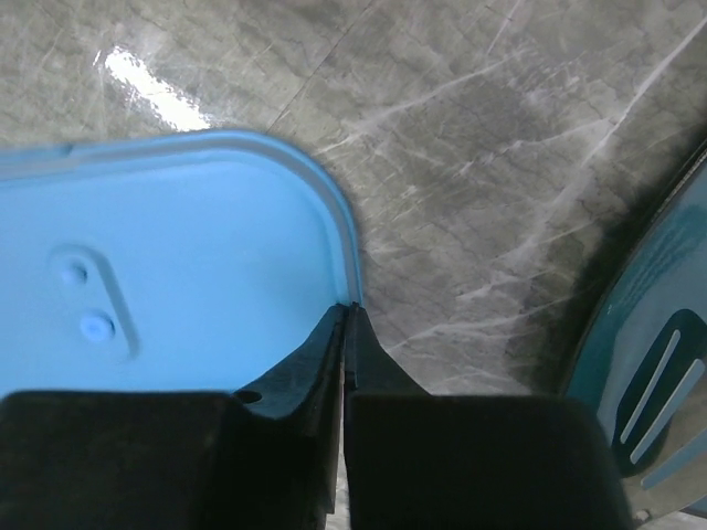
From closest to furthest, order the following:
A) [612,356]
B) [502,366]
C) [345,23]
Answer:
1. [345,23]
2. [612,356]
3. [502,366]

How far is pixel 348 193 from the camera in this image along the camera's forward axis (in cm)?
14.1

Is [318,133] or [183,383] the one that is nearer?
[318,133]

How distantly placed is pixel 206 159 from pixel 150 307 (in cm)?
5.9

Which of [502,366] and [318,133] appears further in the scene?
[502,366]

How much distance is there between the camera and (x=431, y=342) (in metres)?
0.166

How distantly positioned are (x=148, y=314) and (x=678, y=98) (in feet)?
0.608

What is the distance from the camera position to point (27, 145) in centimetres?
13.7

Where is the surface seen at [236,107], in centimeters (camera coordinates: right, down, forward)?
(-3.8, -4.7, 13.1)

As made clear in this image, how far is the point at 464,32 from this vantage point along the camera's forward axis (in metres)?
0.121

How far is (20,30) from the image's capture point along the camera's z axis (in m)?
0.123

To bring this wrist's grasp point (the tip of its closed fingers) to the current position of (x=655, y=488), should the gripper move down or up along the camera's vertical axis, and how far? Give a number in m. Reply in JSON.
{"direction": "down", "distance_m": 0.049}

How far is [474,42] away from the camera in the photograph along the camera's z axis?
4.79 inches

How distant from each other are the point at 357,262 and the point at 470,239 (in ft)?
0.128

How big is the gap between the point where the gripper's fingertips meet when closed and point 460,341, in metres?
0.047

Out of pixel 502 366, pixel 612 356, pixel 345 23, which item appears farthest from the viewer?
pixel 502 366

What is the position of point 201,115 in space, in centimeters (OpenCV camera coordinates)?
(-4.9, -4.5, 13.2)

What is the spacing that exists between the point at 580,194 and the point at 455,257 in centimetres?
4.5

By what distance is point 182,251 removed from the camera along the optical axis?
14.6cm

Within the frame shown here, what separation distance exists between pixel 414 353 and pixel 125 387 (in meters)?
0.116

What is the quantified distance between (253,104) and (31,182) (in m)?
0.077

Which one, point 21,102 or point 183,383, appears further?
point 183,383

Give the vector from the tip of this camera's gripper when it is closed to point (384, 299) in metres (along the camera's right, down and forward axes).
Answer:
(0.014, -0.005, 0.009)

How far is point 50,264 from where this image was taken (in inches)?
5.86

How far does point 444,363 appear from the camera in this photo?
0.558 feet

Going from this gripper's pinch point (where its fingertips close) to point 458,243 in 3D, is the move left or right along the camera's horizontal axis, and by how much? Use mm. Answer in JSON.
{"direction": "right", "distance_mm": 38}

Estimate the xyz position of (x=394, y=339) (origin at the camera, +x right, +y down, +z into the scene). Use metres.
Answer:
(0.013, 0.029, 0.166)
